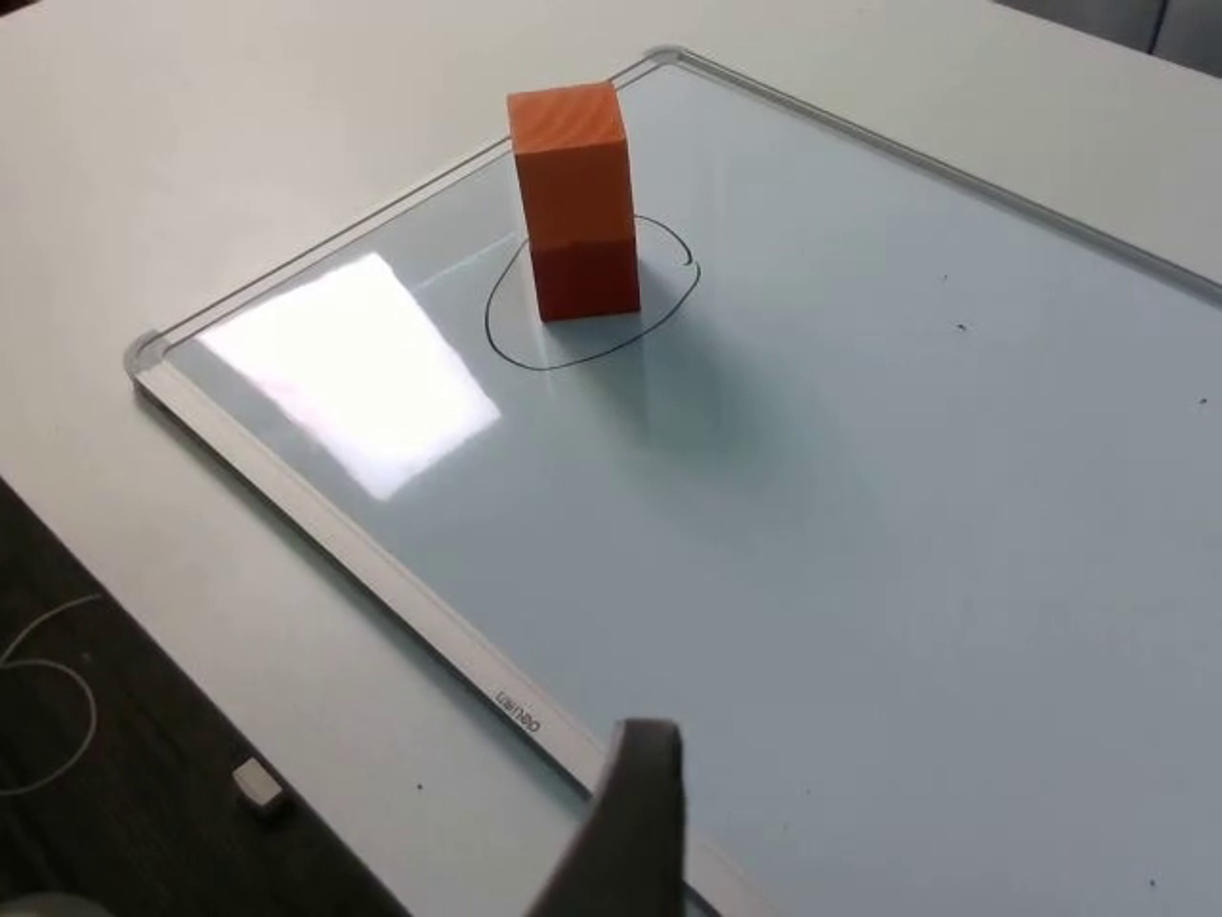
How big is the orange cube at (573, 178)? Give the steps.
Physical span ≈ 10.6 cm
Endpoints: (561, 89), (593, 316)
Apparent span = √((593 − 561)² + (316 − 89)²) = 229 px
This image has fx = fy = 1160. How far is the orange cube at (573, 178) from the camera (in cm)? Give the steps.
Depth = focal length × physical span ÷ apparent span = 1160 × 10.6 ÷ 229 = 53.7 cm
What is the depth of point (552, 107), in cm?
51.3
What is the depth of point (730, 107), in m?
0.701
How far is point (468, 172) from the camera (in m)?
0.668
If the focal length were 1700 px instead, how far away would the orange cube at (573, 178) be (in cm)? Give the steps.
Depth = focal length × physical span ÷ apparent span = 1700 × 10.6 ÷ 229 = 78.7 cm
